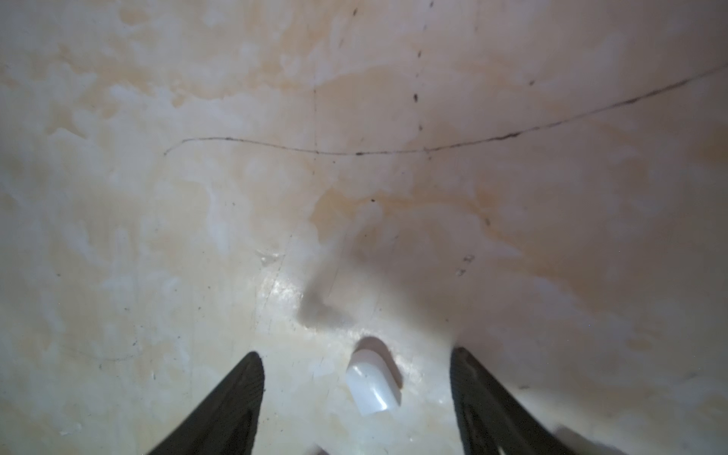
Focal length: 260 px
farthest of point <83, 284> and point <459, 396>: point <83, 284>
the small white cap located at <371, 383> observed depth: 10.2 centimeters
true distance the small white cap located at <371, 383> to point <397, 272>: 4.4 centimeters
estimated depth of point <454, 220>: 8.8 centimeters
